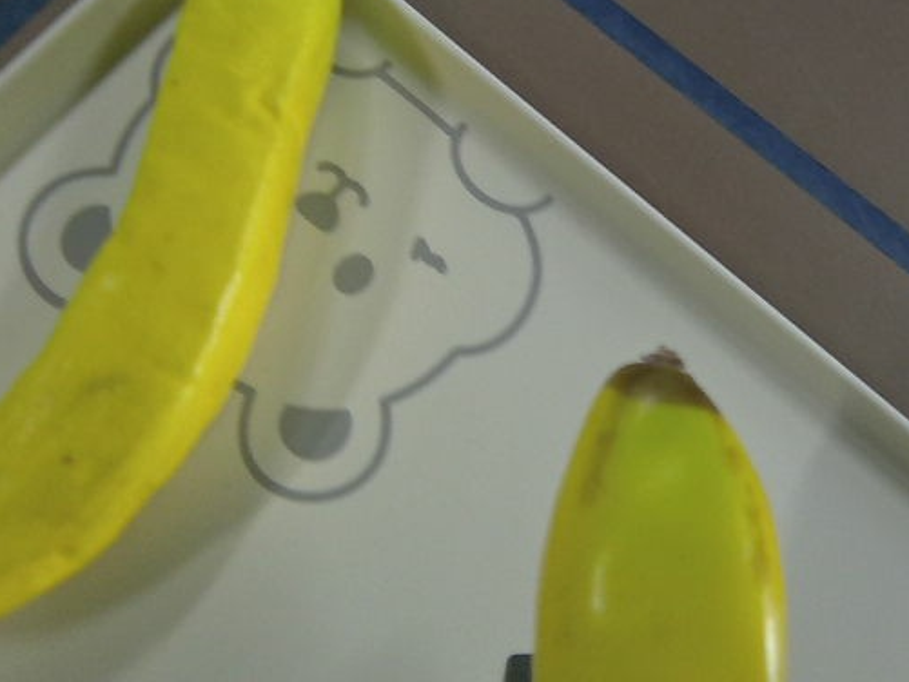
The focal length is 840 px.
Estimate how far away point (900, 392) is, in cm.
23.6
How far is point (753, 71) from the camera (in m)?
0.247
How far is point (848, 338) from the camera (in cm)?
23.6
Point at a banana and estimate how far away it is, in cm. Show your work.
Pixel: (138, 363)
Opposite edges: (109, 238), (262, 310)
Size in pixels = √((262 − 109)² + (310 − 238)²) = 169 px
True size ≈ 3.4 cm
Distance = focal length × true size / size in pixels = 840 × 3.4 / 169 = 16.9 cm
